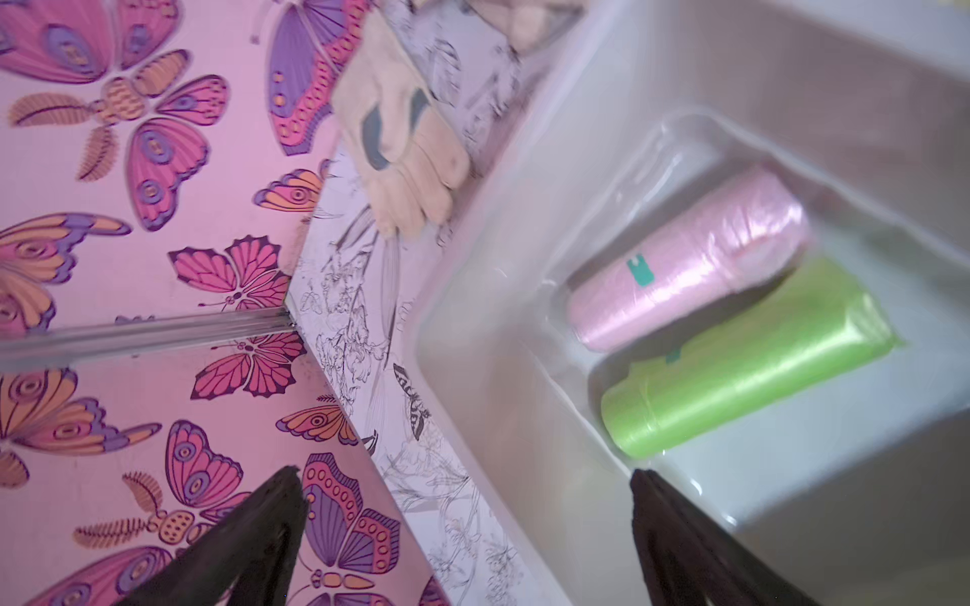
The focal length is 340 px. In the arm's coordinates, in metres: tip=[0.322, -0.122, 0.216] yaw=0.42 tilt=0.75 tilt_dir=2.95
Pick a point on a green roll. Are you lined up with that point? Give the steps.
Green roll: pixel (816, 329)
Spot straight below the gripper: (631, 354)
Error right in the picture ≈ 0.090 m
Error up in the picture ≈ 0.030 m
Picture right, in the arm's axes = (cos(yaw), sin(yaw)) = (cos(0.42), sin(0.42)) = (0.913, 0.408)
Picture up, in the arm's axes = (-sin(yaw), cos(yaw)) = (-0.408, 0.913)
Move = error right × picture right + error up × picture up = 0.090 × (0.913, 0.408) + 0.030 × (-0.408, 0.913) = (0.070, 0.064) m
Target = tip + move = (0.322, -0.122) + (0.070, 0.064) = (0.392, -0.058) m
Distance to move = √(0.070² + 0.064²) = 0.095 m
Lined up (within 0.02 m)? 0.095 ≥ 0.02, so no
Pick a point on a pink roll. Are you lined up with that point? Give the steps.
Pink roll: pixel (719, 251)
Spot straight below the gripper: (631, 354)
Error right in the picture ≈ 0.050 m
Error up in the picture ≈ 0.068 m
Picture right, in the arm's axes = (cos(yaw), sin(yaw)) = (cos(0.42), sin(0.42)) = (0.913, 0.408)
Picture up, in the arm's axes = (-sin(yaw), cos(yaw)) = (-0.408, 0.913)
Move = error right × picture right + error up × picture up = 0.050 × (0.913, 0.408) + 0.068 × (-0.408, 0.913) = (0.018, 0.082) m
Target = tip + move = (0.322, -0.122) + (0.018, 0.082) = (0.340, -0.040) m
Distance to move = √(0.018² + 0.082²) = 0.084 m
Lined up (within 0.02 m)? 0.084 ≥ 0.02, so no
